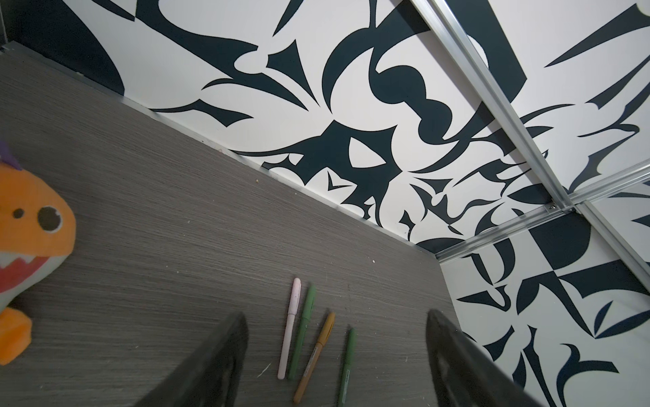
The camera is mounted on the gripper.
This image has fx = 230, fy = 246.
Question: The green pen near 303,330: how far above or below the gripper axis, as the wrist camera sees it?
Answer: down 27.1 centimetres

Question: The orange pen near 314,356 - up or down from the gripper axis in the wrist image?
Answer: down

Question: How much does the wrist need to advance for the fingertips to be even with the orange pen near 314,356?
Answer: 15.9 centimetres

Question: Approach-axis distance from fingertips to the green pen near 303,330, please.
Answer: 18.2 centimetres

